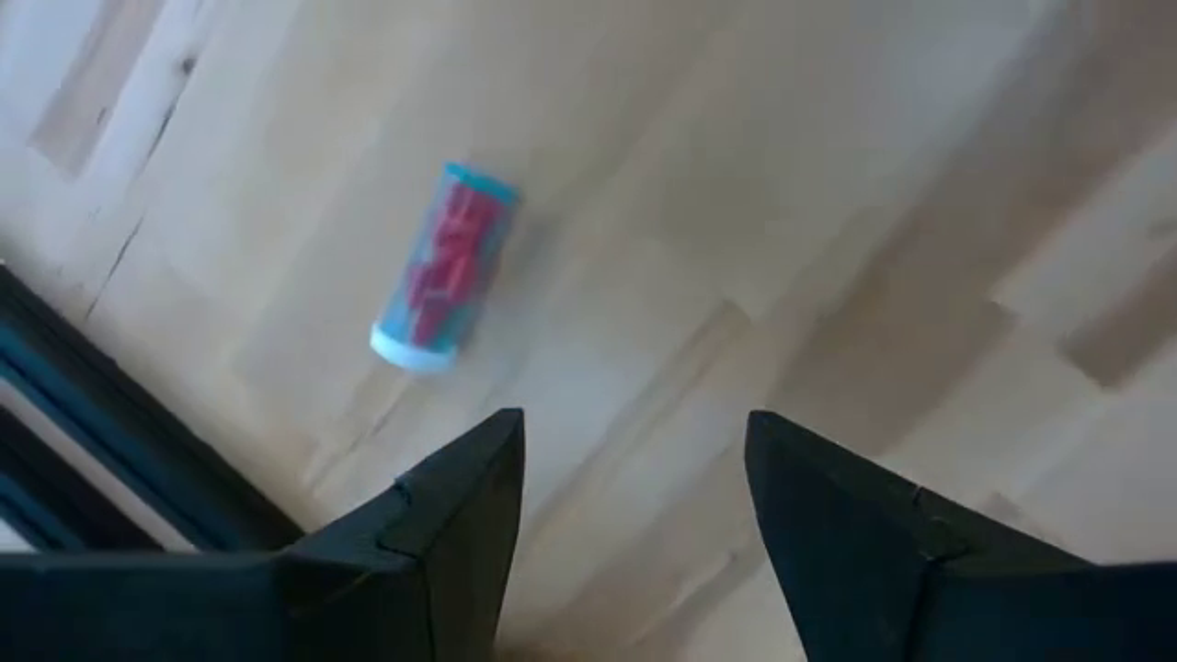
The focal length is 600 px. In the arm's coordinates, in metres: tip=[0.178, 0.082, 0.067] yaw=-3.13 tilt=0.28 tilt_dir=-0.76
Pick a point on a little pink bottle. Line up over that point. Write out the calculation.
Little pink bottle: at (440, 267)
Where the gripper would land: (678, 355)
Error right in the image ≈ -0.079 m
Error up in the image ≈ 0.028 m
Image right, in the arm's axes = (cos(yaw), sin(yaw)) = (cos(-3.13), sin(-3.13)) = (-1.000, -0.012)
Image up, in the arm's axes = (-sin(yaw), cos(yaw)) = (0.012, -1.000)
Move = error right × image right + error up × image up = -0.079 × (-1.000, -0.012) + 0.028 × (0.012, -1.000) = (0.079, -0.027) m
Target = tip + move = (0.178, 0.082) + (0.079, -0.027) = (0.257, 0.055) m
Distance to move = √(0.079² + (-0.027)²) = 0.083 m
Lined up before the move (within 0.02 m)? 0.083 ≥ 0.02, so no
